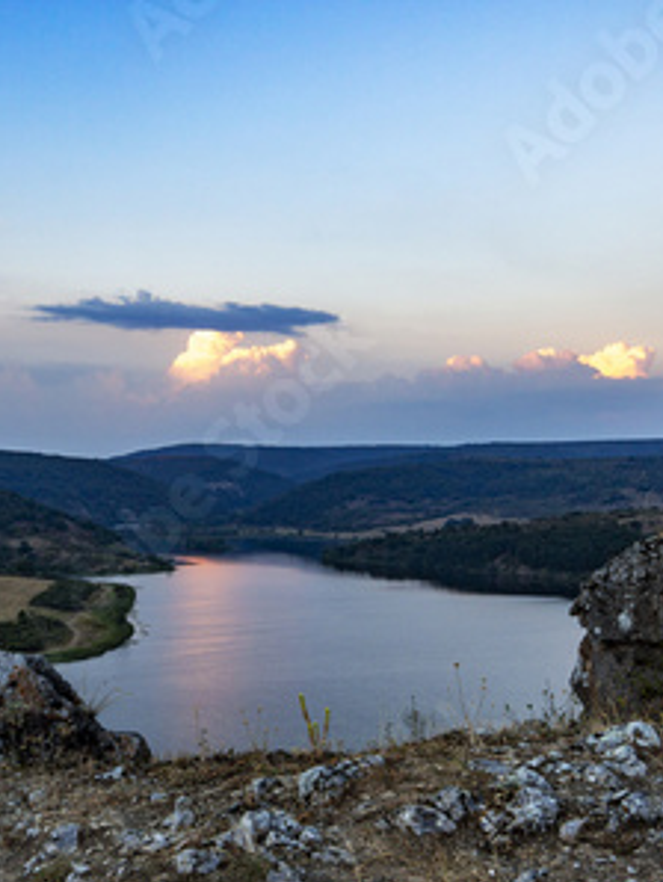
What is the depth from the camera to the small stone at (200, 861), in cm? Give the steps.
Edge pixels: (174, 861), (221, 861)
Physical size across the line of sight ~ 26.9 cm
Size in the image = 221 - 174 = 47 px
Focal length ~ 810 px
Depth = focal length * physical size / size in the image = 810 * 26.9 / 47 = 463.6 cm
